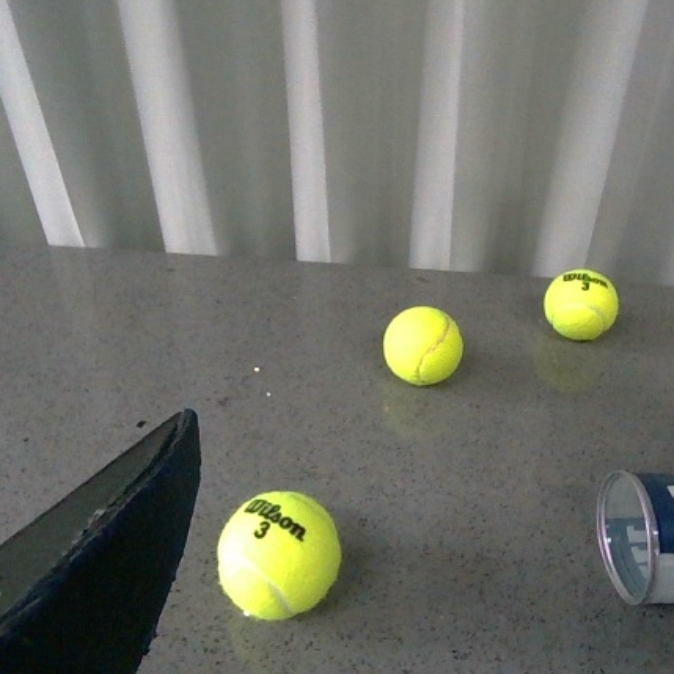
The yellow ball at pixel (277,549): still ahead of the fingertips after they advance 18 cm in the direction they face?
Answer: no
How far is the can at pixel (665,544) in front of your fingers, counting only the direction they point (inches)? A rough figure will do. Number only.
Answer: 5
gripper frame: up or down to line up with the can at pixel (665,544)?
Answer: down
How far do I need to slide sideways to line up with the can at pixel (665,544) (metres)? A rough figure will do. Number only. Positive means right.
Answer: +0.13
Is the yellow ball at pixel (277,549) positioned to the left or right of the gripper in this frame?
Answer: left
